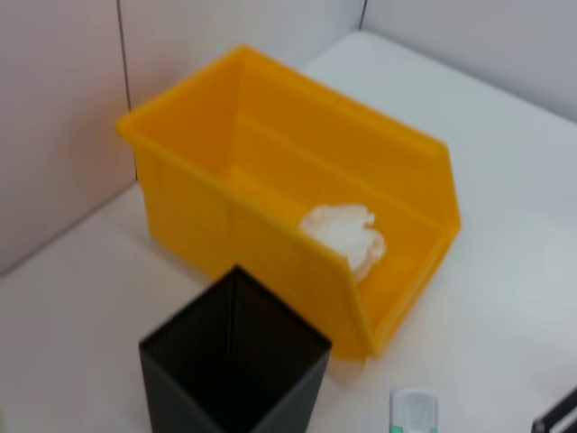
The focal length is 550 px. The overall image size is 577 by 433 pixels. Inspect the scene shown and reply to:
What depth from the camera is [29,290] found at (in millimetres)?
408

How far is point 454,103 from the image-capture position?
2.090ft

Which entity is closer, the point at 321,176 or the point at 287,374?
the point at 287,374

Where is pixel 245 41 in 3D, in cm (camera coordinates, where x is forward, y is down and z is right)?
(52.4, -16.8, -3.5)

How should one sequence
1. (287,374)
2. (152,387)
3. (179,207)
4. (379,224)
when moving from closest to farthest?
(152,387) < (287,374) < (179,207) < (379,224)

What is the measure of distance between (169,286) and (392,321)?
0.566 ft

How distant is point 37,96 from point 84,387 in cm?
19.2

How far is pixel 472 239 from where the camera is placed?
49.6 centimetres

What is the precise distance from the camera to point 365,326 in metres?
0.33

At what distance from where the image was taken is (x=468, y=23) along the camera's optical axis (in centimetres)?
65.5

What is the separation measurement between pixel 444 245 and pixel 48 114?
29.4cm

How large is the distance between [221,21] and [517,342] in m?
0.36

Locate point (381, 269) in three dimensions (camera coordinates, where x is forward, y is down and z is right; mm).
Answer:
(448, 42, 81)

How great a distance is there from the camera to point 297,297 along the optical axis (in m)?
0.36

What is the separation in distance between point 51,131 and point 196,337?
183 mm

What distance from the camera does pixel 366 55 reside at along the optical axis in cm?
68.6

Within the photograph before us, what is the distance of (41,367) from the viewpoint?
0.37 metres

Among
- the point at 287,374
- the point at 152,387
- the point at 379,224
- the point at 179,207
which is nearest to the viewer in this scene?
the point at 152,387

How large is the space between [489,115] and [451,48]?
4.41 inches

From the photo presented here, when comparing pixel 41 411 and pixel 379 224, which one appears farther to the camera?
pixel 379 224

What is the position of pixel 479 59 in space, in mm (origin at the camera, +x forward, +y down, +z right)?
(673, -194, 239)

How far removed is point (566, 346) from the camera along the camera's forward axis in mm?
429

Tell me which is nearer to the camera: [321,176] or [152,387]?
[152,387]
